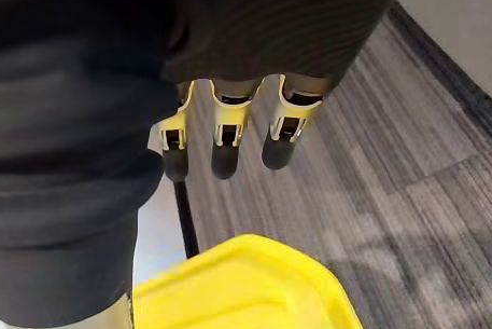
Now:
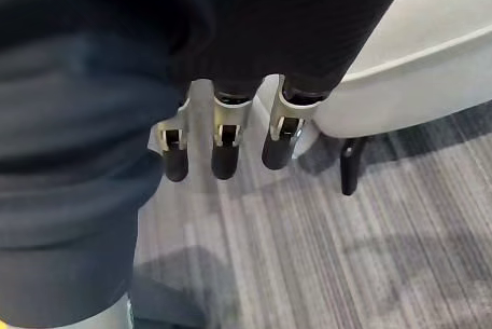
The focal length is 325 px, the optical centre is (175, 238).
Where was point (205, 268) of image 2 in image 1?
[366, 284]
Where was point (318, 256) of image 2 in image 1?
out of view
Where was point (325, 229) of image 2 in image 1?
out of view
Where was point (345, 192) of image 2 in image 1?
out of view
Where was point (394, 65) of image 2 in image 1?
out of view
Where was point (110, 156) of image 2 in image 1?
on the gripper
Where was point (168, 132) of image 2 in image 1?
on the gripper
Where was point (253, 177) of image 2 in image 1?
[417, 161]
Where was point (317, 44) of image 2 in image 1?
on the gripper
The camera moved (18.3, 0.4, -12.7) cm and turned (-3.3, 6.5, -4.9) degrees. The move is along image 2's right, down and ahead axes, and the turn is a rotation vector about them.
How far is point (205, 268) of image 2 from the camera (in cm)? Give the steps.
Match in image 1: (366, 284)
Lens distortion: small
Corrected for the turn = (366, 284) rotated by (3.3, -6.5, 4.9) degrees = (315, 277)
Parallax in x = 315 - 205 = 110 px
Pixels from centre = 315 - 175 = 140 px
Depth = (focal length × move right - pixels from centre × move ahead) / parallax = (325 × 18.3 - 140 × (-12.7)) / 110 = (5947.5 - (-1778)) / 110 = 7725.5 / 110 = 70.2 cm
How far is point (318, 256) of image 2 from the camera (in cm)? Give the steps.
Match in image 1: out of view, so can't triangulate
Estimated depth ≈ 59.4 cm
